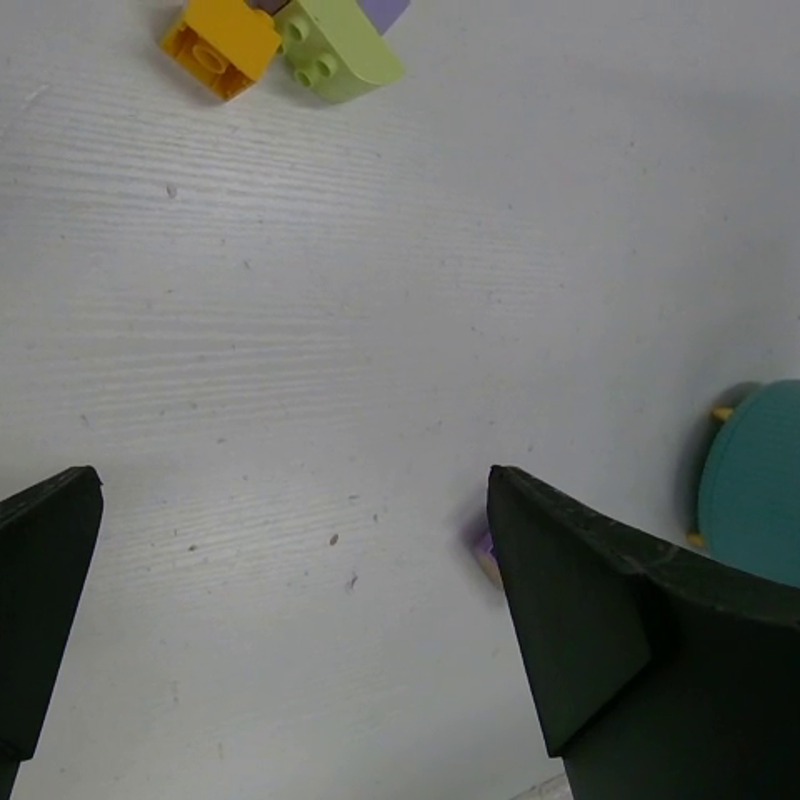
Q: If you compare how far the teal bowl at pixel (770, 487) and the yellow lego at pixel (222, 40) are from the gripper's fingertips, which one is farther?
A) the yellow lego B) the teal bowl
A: B
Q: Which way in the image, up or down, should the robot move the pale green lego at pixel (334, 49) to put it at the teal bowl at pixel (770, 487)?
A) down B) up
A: A
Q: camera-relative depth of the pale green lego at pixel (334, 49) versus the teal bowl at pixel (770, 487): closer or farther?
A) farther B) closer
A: B
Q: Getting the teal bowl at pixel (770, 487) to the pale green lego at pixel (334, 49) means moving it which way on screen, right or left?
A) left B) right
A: A
